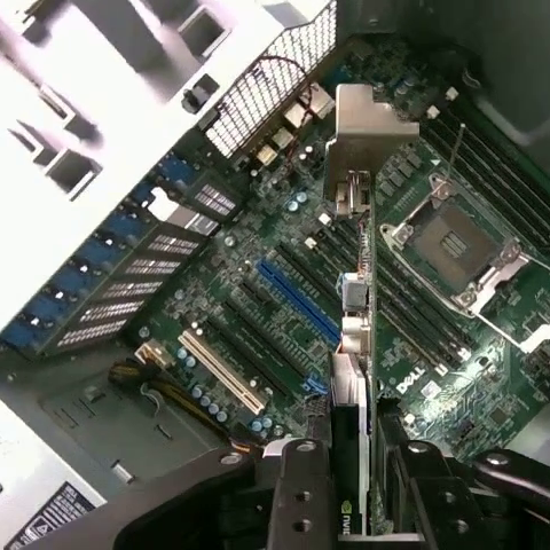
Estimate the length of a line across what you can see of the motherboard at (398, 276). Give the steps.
Actual size ≈ 30.8 cm
Edge pixels: (249, 429), (520, 153)
Size in the image = √((520 - 249)² + (429 - 153)²) = 387 px
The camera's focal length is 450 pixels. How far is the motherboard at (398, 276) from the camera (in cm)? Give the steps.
Distance = focal length · actual size / size in the image = 450 · 30.8 / 387 = 35.8 cm
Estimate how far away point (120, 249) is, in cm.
25.2
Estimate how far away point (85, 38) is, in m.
0.373
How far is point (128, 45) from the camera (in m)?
0.342
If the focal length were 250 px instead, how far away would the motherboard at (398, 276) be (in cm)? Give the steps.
Distance = focal length · actual size / size in the image = 250 · 30.8 / 387 = 19.9 cm
